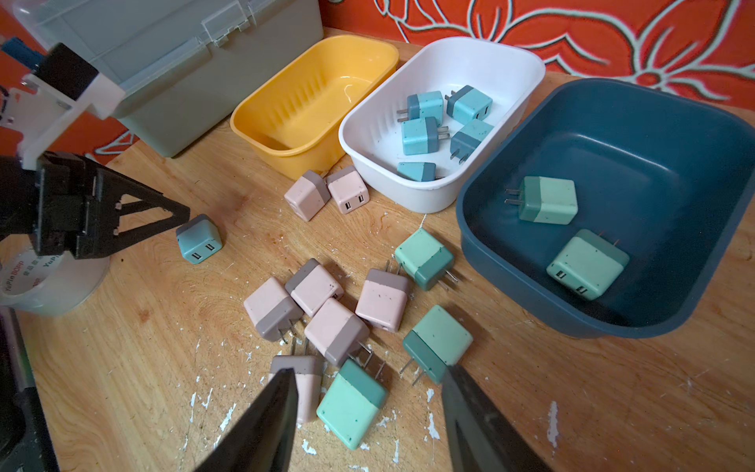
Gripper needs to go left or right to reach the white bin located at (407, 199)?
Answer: right
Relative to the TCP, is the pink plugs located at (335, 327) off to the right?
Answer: nope
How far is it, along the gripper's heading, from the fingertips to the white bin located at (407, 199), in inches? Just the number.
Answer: 8.2
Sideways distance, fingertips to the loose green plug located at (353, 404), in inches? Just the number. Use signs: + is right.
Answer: -0.5
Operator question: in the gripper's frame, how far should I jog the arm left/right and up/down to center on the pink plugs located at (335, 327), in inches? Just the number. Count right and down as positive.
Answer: (-1.3, 3.5)
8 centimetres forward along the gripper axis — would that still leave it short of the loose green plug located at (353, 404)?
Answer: nope
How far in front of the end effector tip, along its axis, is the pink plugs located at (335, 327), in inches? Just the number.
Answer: 4.4
